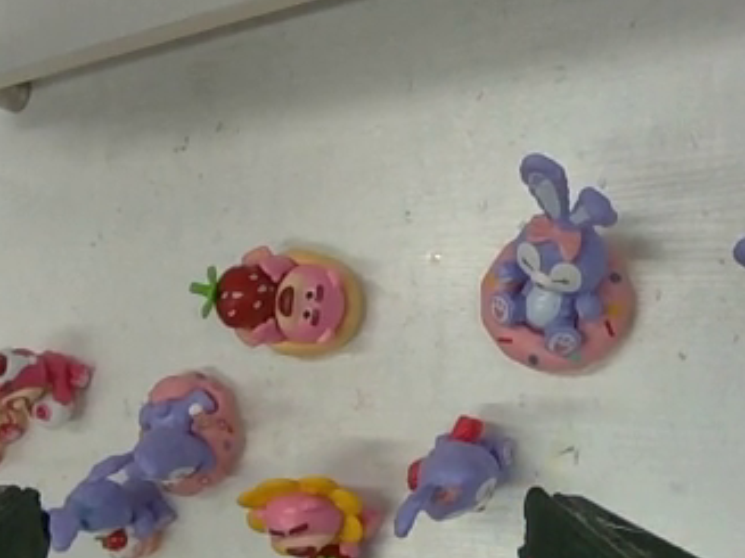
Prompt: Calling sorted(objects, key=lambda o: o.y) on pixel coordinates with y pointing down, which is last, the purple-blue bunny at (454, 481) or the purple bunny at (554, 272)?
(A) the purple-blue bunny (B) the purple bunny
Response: A

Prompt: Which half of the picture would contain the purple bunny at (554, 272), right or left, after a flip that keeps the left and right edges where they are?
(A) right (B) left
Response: A

